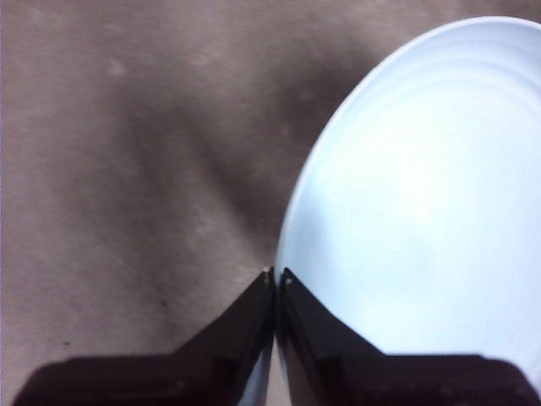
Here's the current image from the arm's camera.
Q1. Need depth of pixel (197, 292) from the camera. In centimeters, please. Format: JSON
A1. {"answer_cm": 29.8}

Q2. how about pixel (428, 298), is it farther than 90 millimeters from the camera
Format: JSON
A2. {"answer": true}

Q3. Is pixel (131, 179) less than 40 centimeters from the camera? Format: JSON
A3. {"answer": true}

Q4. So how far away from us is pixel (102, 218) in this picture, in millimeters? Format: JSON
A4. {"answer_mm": 302}

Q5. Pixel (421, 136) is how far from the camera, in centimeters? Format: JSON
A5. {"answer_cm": 17.0}

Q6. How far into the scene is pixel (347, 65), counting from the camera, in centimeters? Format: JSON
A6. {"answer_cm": 35.2}

